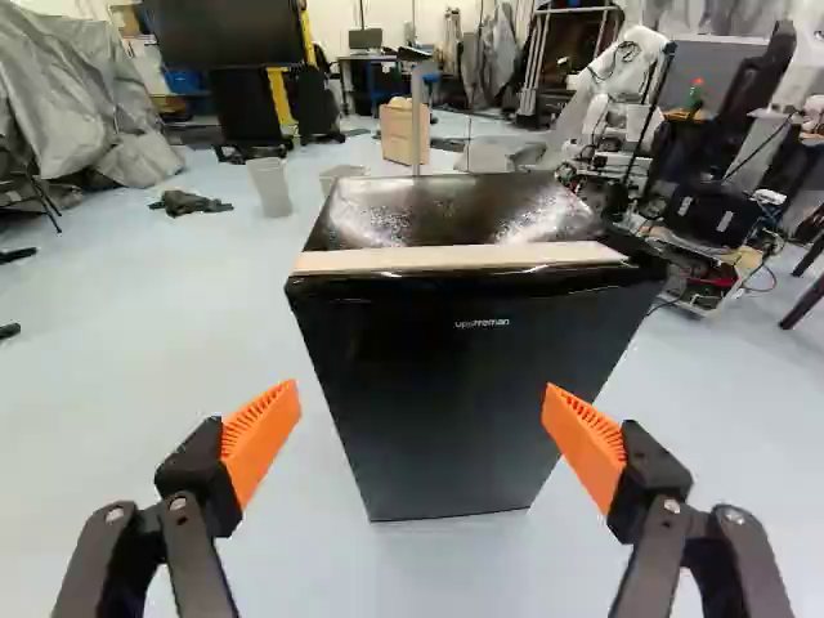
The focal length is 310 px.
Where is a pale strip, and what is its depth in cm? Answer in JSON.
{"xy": [457, 258], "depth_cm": 40.1}
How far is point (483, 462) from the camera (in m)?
0.671
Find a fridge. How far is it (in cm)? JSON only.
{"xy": [444, 399], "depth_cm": 50.7}
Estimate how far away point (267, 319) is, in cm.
152.9
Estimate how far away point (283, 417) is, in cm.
16.2
